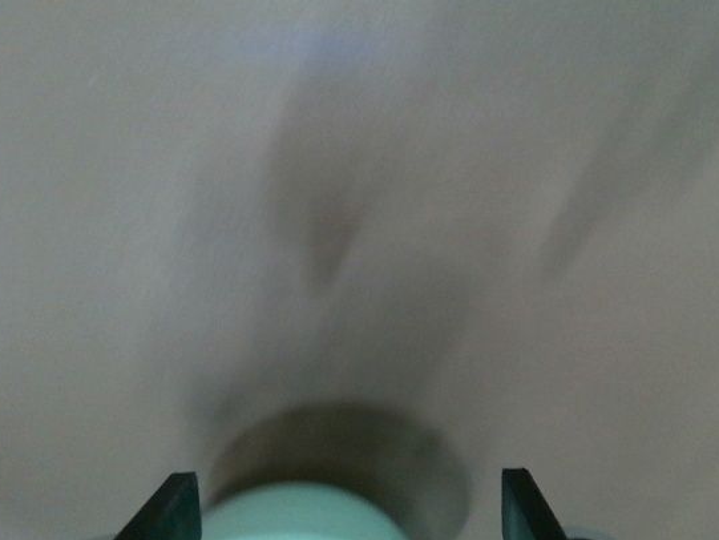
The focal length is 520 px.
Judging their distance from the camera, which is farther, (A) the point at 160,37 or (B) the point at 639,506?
(B) the point at 639,506

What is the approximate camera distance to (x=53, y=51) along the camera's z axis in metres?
0.183

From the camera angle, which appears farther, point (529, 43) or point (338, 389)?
point (338, 389)

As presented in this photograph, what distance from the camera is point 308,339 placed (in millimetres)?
224

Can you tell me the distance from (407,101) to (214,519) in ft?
0.601

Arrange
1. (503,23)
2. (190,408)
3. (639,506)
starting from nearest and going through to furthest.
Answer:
1. (503,23)
2. (190,408)
3. (639,506)

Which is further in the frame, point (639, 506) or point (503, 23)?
point (639, 506)

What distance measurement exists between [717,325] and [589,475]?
96mm

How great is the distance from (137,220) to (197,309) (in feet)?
0.139

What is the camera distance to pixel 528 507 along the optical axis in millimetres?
120

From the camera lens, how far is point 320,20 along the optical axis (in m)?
0.179

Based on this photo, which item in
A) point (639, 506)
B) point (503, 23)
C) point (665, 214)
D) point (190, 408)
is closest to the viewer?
point (503, 23)

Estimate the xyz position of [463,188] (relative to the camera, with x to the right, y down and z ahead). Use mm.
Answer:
(41, -32, 200)

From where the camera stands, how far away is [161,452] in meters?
0.246

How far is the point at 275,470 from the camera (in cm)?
24.8

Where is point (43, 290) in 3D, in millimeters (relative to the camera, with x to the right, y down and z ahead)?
(-129, 9, 216)

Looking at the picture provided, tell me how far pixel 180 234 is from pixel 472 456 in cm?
16.9

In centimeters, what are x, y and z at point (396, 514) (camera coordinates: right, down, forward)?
(1.9, 12.6, 25.9)

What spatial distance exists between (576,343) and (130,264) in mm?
193

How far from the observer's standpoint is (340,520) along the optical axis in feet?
0.688

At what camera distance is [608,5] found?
0.177 meters

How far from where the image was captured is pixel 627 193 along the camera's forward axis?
0.200 metres

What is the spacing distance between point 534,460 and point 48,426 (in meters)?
0.231
